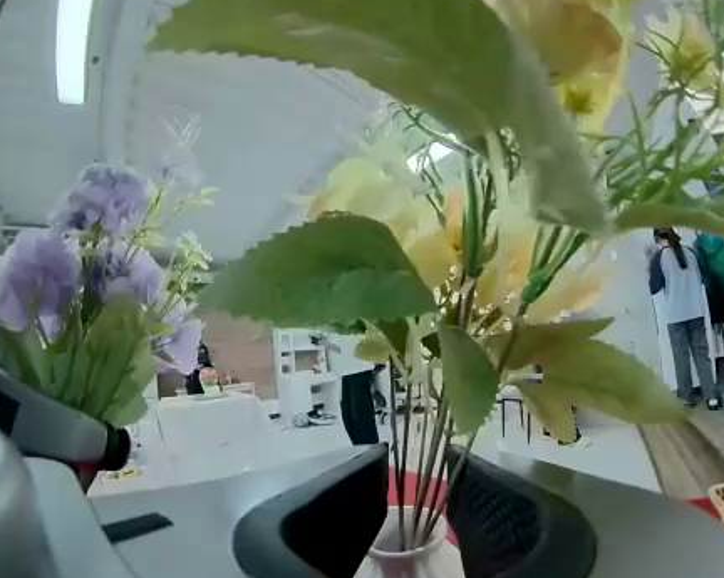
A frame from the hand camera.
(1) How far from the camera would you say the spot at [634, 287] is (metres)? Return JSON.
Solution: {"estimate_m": 1.46}
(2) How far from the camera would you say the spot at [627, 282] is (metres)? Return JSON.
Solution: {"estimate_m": 1.51}
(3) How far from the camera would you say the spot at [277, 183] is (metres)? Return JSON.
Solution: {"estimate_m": 2.82}
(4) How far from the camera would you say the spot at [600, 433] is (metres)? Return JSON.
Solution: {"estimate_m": 1.37}
